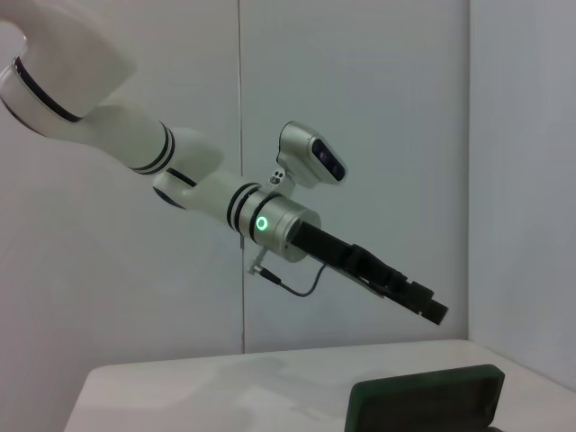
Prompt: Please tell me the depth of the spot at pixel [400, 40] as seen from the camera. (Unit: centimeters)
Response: 83.4

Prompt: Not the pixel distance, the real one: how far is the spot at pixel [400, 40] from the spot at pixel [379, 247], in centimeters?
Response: 32.2

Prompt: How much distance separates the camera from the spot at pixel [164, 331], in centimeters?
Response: 80.5

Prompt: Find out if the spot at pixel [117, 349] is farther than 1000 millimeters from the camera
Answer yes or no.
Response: no

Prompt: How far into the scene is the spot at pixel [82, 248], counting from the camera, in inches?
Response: 30.1

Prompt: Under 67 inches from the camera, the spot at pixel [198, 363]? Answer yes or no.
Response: yes

